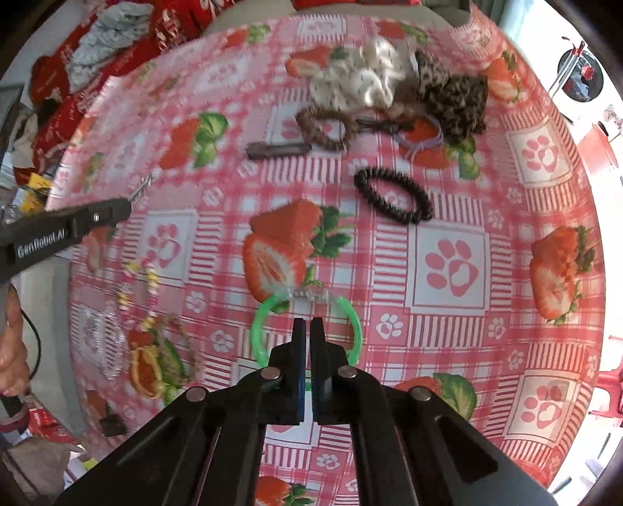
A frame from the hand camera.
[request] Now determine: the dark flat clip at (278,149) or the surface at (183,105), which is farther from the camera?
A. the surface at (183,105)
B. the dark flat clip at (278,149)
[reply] A
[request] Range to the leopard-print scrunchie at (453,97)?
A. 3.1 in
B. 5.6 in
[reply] B
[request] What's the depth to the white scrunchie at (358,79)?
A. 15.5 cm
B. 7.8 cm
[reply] A
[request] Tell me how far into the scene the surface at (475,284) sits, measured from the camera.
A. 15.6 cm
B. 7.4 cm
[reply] A
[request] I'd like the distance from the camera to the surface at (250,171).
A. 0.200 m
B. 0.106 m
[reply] A
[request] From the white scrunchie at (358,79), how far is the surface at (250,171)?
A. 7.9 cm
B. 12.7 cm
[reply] B
